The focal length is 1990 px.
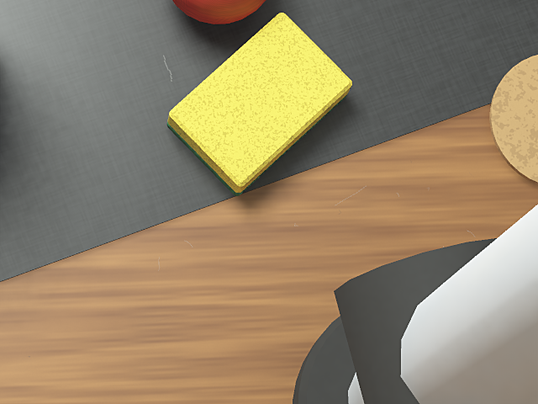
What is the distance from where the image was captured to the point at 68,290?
44.94 inches

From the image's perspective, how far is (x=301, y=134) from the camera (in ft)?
3.815

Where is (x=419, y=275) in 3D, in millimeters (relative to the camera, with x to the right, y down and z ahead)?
(73, 36, 967)

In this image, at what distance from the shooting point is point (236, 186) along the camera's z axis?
114.7 centimetres

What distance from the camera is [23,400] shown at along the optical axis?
1.123 meters

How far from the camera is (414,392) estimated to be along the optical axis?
0.958 m

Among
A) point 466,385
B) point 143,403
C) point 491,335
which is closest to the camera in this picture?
point 491,335

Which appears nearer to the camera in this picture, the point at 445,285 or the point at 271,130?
the point at 445,285

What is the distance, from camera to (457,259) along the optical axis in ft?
3.178

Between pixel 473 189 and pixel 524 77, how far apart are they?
0.254 ft

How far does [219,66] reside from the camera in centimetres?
116.1

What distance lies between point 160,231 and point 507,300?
384mm

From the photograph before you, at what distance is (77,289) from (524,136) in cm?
28.2

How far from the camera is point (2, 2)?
117.9 centimetres

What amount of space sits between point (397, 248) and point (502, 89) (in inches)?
4.66

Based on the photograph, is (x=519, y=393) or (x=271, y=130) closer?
(x=519, y=393)

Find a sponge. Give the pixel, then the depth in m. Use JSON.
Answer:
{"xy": [259, 103], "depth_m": 1.156}

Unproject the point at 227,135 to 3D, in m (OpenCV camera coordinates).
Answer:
(-0.024, -0.039, 1.149)
